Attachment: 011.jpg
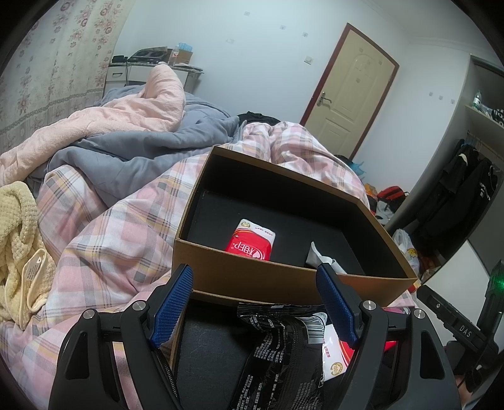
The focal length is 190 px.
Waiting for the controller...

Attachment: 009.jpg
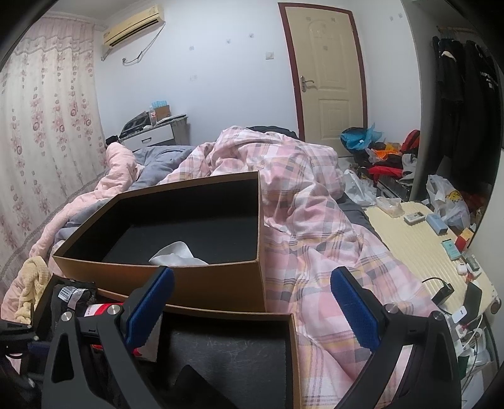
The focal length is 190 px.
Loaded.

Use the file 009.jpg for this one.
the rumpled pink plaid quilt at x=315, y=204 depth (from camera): 30.7 cm
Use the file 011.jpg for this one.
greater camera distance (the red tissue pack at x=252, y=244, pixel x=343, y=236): pixel x=343, y=236
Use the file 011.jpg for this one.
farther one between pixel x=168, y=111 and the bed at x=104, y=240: pixel x=168, y=111
